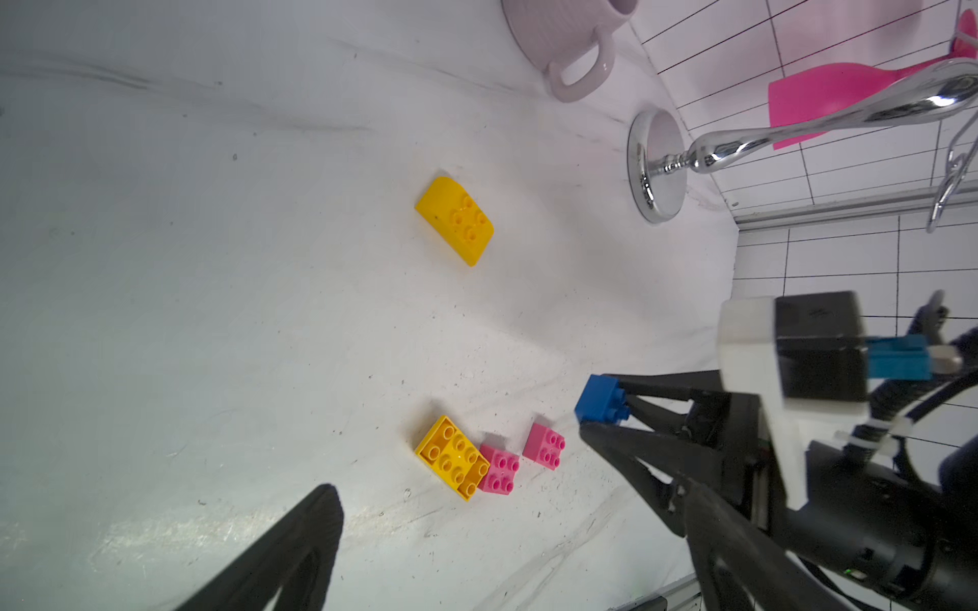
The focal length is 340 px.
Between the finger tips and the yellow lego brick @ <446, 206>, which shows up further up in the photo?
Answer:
The yellow lego brick @ <446, 206>.
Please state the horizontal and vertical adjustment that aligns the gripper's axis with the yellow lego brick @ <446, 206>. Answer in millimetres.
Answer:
44 mm left / 35 mm up.
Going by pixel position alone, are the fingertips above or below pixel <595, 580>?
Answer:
Above.
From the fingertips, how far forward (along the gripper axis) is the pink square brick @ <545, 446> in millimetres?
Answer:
182 mm.
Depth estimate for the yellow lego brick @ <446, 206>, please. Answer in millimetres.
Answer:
256 mm.
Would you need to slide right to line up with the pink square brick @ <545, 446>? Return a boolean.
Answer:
True
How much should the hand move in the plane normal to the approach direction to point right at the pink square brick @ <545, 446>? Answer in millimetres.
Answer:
38 mm right / 179 mm down.
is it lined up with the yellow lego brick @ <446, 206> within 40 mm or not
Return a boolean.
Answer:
False
